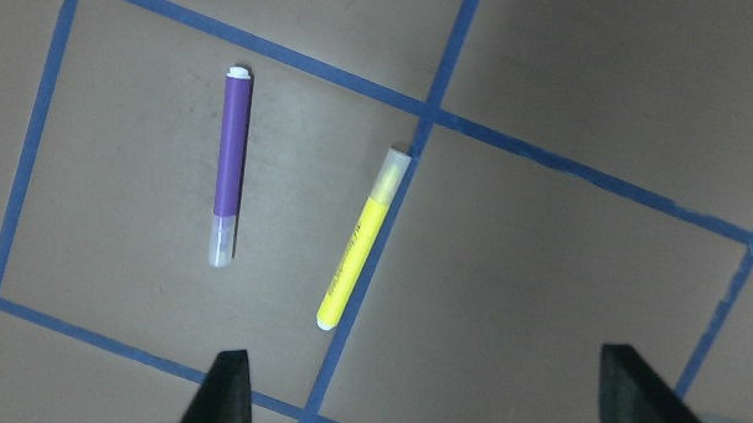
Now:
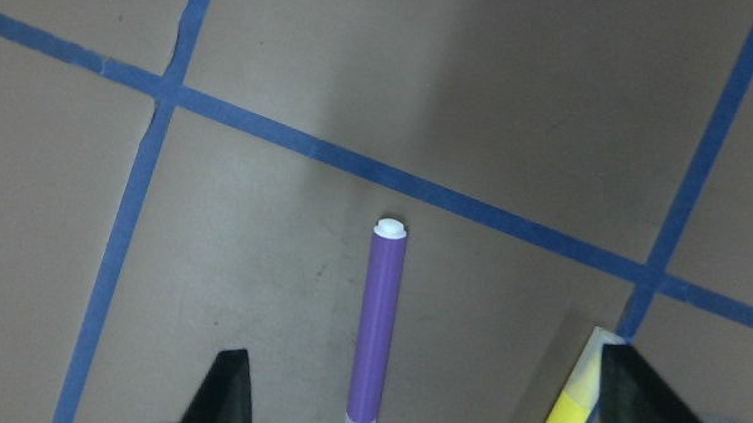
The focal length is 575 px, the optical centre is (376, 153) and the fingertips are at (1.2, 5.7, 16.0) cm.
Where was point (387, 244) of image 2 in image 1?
[235, 82]
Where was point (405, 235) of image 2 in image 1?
[249, 77]
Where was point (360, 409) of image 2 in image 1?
[221, 205]
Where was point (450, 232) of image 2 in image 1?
[284, 78]
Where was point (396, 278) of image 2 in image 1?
[244, 108]
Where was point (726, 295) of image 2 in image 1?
[485, 126]
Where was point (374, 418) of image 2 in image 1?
[233, 213]
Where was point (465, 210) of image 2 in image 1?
[294, 61]
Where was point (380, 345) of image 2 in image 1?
[234, 158]
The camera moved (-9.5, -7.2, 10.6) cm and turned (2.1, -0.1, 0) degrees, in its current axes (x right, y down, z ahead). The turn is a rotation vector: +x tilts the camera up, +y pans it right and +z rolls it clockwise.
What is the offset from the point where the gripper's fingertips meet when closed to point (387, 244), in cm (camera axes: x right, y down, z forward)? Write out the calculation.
Same point in image 1: (235, 82)
Lens distortion: small
Without the rotation = (235, 82) rotated by (-2.1, 0.1, 0) degrees = (237, 103)
Disparity in x = 237 − 387 = -150 px
Pixels from centre = 237 − 376 = -139 px
Depth = (focal length × move right − pixels from centre × move ahead) ÷ disparity = (575 × (-9.5) − (-139) × 10.6) ÷ (-150) = (-5462.5 − (-1473.4)) ÷ (-150) = -3989.1 ÷ (-150) = 26.6 cm
Right of the camera = (x − centre x) × depth ÷ focal length = (387 − 376) × 26.6 ÷ 575 = 0.5 cm
Down from the camera = (y − centre y) × depth ÷ focal length = (244 − 153) × 26.6 ÷ 575 = 4.2 cm
Offset = (right, down, depth) − fingertips = (0.5, 4.2, 26.6) − (1.2, 5.7, 16.0) = (-0.7, -1.5, 10.6) cm
Would closing now pinch that exact spot? no
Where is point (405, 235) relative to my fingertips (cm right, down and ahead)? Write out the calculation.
Same point in image 1: (249, 77)
Lens distortion: small
Without the rotation = (249, 77) rotated by (-2.1, 0.1, 0) degrees = (251, 98)
Disparity in x = 251 − 405 = -154 px
Pixels from centre = 251 − 376 = -125 px
Depth = (focal length × move right − pixels from centre × move ahead) ÷ disparity = (575 × (-9.5) − (-125) × 10.6) ÷ (-154) = (-5462.5 − (-1325)) ÷ (-154) = -4137.5 ÷ (-154) = 26.9 cm
Right of the camera = (x − centre x) × depth ÷ focal length = (405 − 376) × 26.9 ÷ 575 = 1.4 cm
Down from the camera = (y − centre y) × depth ÷ focal length = (235 − 153) × 26.9 ÷ 575 = 3.8 cm
Offset = (right, down, depth) − fingertips = (1.4, 3.8, 26.9) − (1.2, 5.7, 16.0) = (0.2, -1.9, 10.9) cm
Would closing now pinch that exact spot? no
